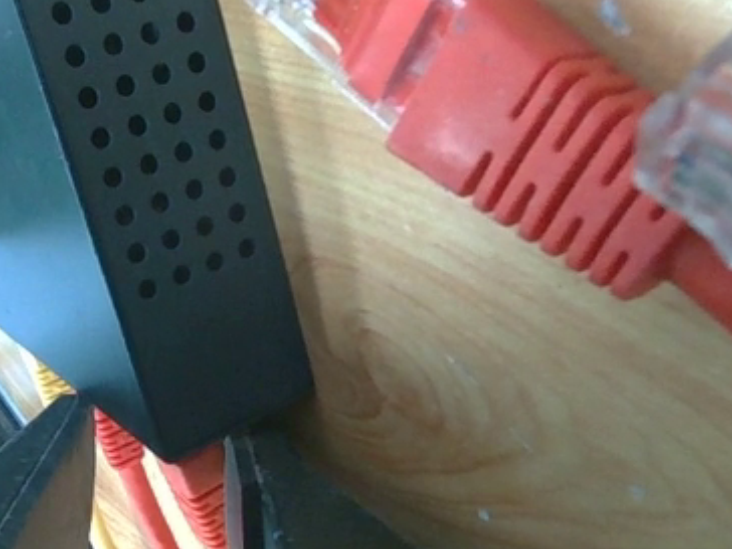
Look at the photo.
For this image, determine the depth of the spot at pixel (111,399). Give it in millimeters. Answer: From the lens, the spot at pixel (111,399) is about 130 mm away.
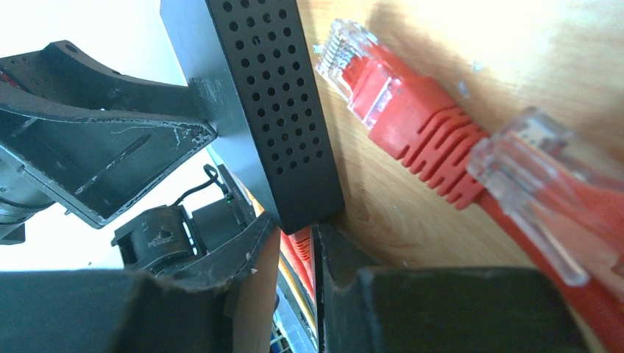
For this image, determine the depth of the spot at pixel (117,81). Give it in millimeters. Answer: From the lens, the spot at pixel (117,81) is about 222 mm away.
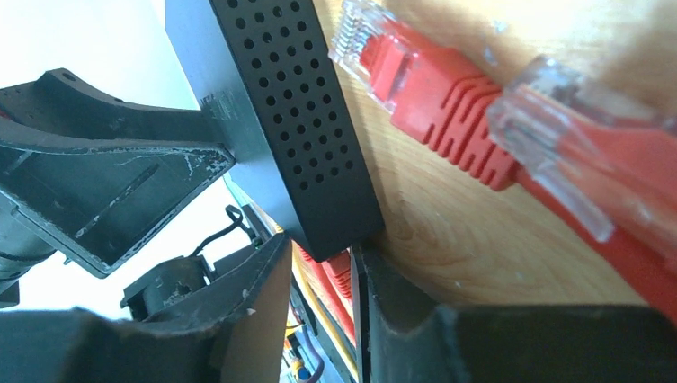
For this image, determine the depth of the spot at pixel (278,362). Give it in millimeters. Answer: From the lens, the spot at pixel (278,362) is about 99 mm away.
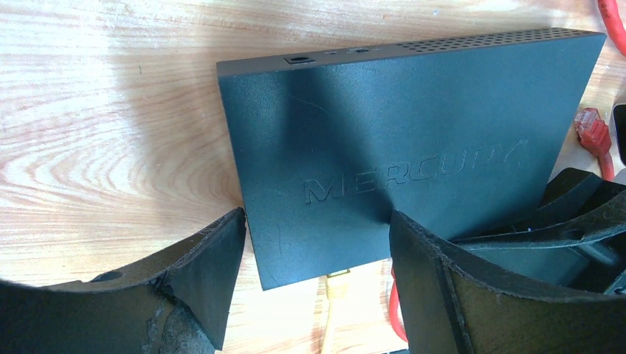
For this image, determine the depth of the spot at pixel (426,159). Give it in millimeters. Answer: From the lens, the spot at pixel (426,159) is about 136 mm away.
